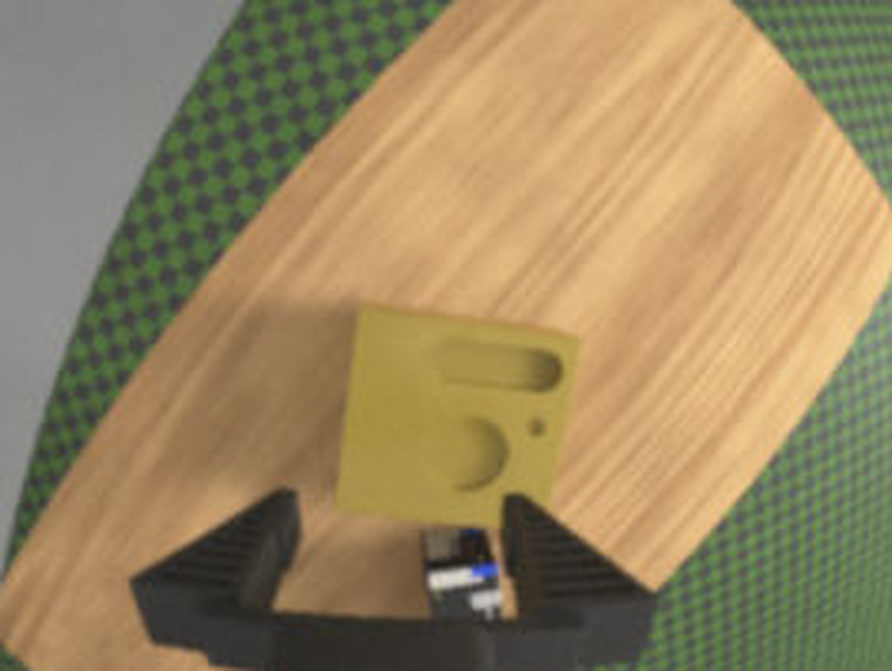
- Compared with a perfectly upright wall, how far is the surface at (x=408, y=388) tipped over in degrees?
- 90 deg.
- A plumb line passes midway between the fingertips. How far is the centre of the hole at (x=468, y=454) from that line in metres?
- 0.027 meters.
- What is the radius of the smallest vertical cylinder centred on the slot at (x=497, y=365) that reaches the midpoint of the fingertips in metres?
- 0.053 meters.
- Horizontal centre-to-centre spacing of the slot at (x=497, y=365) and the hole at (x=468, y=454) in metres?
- 0.035 meters.
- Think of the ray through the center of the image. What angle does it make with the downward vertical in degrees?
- 9 deg.
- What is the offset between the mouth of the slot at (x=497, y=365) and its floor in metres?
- 0.006 meters.
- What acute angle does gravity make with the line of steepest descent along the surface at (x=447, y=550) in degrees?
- 0 deg.
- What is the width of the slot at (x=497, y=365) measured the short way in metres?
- 0.016 meters.
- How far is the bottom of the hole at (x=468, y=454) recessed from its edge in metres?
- 0.004 meters.
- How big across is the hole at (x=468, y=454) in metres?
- 0.030 meters.
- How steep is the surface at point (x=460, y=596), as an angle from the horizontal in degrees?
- 0 deg.
